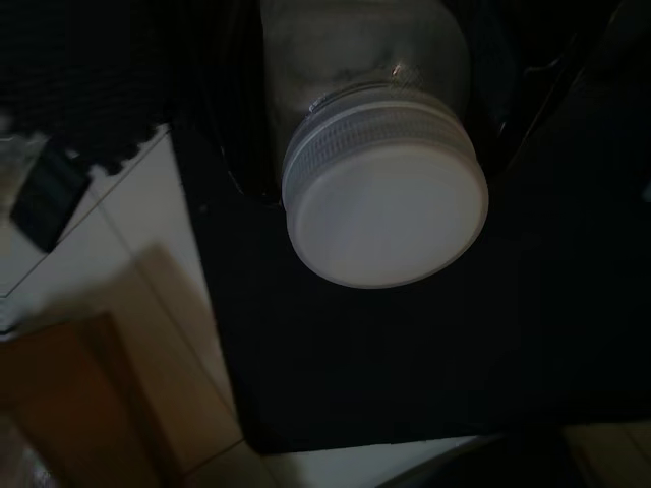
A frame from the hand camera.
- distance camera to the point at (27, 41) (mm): 645
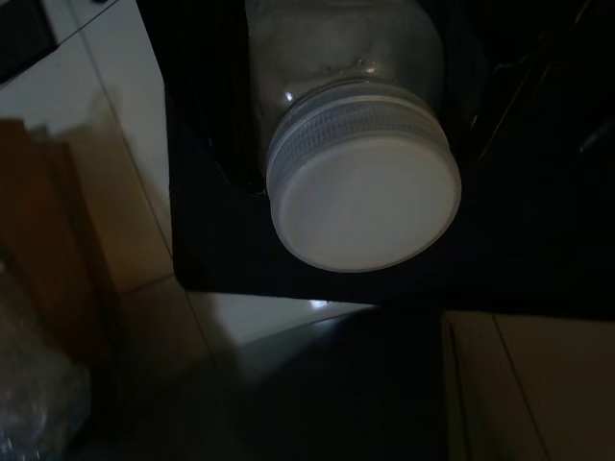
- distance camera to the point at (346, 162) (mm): 61
